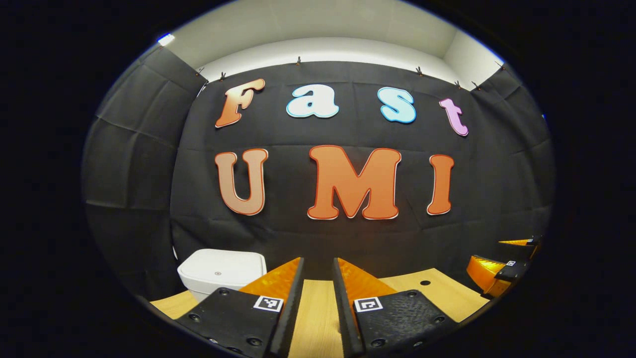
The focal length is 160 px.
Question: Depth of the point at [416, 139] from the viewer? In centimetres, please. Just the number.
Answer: 58.8

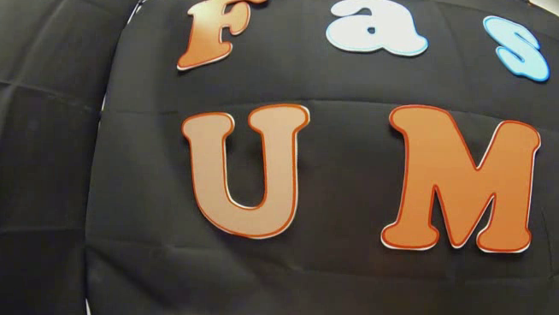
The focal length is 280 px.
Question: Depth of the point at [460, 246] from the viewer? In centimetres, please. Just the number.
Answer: 46.0

